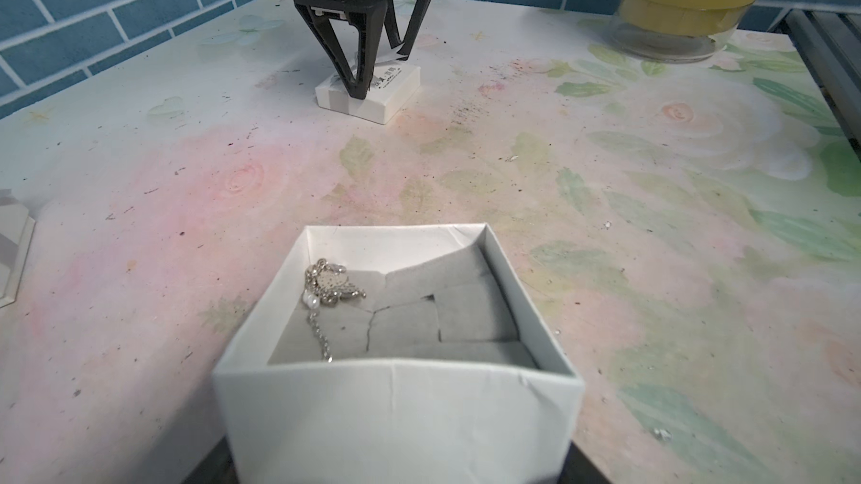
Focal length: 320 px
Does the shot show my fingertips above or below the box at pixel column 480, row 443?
In the shot, the fingertips are above the box at pixel column 480, row 443.

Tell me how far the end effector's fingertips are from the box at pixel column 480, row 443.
4.2cm, roughly.

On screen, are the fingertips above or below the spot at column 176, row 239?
In the image, the fingertips are below the spot at column 176, row 239.

